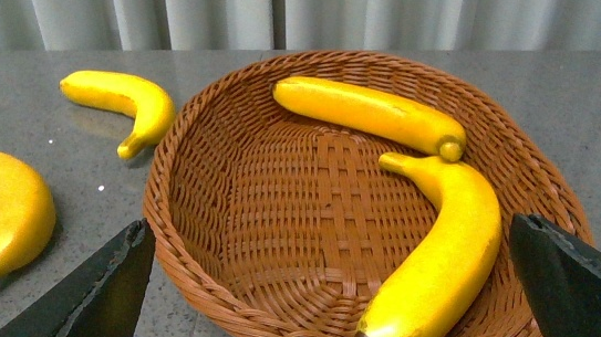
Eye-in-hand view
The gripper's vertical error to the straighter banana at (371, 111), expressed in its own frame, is 4.3 in down.
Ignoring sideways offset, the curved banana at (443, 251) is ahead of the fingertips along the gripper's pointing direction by 3.9 in.
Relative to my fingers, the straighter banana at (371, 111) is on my right.
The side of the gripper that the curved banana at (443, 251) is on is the right.
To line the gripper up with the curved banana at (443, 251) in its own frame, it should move 3.2 in right and 4.3 in down.
